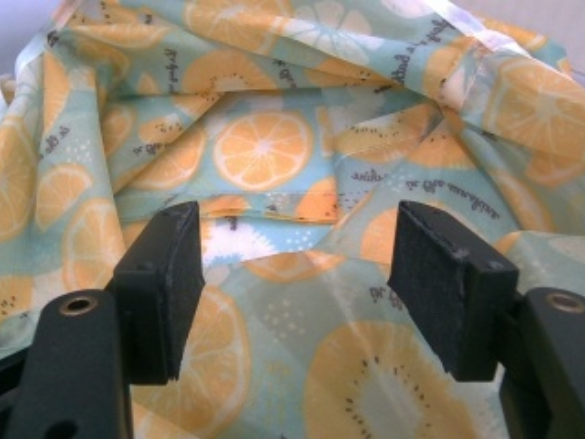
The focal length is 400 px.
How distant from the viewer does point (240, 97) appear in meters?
0.215

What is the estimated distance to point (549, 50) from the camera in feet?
0.503

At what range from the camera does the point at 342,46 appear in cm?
16.4

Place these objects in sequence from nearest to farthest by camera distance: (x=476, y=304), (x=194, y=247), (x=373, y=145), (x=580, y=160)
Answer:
(x=476, y=304) → (x=194, y=247) → (x=580, y=160) → (x=373, y=145)

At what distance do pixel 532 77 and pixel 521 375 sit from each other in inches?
4.39

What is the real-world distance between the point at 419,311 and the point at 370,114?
11.8cm

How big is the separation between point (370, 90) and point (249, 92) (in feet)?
0.222

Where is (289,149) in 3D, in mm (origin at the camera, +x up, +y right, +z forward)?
(34, -2, 192)

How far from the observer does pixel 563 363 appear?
0.053 m

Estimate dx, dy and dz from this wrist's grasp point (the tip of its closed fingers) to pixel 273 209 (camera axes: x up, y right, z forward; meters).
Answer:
(0.013, -0.012, 0.061)

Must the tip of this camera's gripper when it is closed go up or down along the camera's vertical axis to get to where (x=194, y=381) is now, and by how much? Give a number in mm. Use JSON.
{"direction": "down", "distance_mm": 34}

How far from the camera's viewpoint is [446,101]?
0.513ft

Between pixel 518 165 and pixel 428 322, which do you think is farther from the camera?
pixel 518 165

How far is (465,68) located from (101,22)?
0.556ft

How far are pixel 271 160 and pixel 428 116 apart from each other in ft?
0.237

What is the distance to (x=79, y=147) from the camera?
0.161 meters

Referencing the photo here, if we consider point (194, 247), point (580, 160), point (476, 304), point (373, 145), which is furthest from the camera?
point (373, 145)

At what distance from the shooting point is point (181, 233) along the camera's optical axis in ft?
0.277

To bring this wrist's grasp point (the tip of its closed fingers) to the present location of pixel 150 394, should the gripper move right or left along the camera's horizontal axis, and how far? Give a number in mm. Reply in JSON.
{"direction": "left", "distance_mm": 40}

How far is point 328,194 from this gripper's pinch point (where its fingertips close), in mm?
65

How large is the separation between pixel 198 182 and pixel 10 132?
3.15 inches

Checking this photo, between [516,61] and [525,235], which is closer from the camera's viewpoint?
[525,235]

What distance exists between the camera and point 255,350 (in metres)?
0.102

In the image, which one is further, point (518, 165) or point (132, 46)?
point (132, 46)

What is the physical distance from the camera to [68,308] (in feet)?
0.211

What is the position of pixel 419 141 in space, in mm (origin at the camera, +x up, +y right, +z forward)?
(32, 52, 166)

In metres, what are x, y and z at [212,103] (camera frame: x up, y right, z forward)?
(0.059, -0.041, 0.200)
